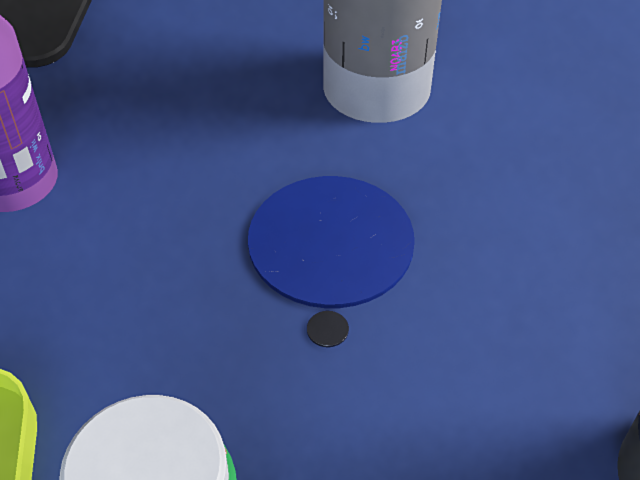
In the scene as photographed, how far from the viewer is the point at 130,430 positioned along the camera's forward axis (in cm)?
32.4

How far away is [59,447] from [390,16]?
0.312 m

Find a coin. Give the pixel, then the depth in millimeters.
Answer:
[327,328], 524 millimeters

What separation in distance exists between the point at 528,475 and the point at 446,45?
0.340 m

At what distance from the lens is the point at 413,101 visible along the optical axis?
0.629 metres

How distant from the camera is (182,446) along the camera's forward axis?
1.051 feet

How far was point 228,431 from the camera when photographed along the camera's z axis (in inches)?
19.10

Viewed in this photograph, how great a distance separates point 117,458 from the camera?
317 mm

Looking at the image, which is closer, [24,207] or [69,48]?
[24,207]

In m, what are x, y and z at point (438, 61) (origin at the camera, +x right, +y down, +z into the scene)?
(0.086, -0.129, 0.674)

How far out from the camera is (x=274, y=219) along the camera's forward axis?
0.573 meters

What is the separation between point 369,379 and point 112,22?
0.361 meters

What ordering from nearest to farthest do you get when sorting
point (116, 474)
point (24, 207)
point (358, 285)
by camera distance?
point (116, 474) → point (358, 285) → point (24, 207)

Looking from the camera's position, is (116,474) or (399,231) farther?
(399,231)

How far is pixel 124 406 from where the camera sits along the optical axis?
13.00 inches

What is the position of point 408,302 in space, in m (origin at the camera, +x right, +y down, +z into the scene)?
(0.051, 0.036, 0.538)

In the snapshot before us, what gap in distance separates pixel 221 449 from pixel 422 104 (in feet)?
1.231

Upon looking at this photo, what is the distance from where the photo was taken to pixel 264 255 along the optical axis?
1.820ft
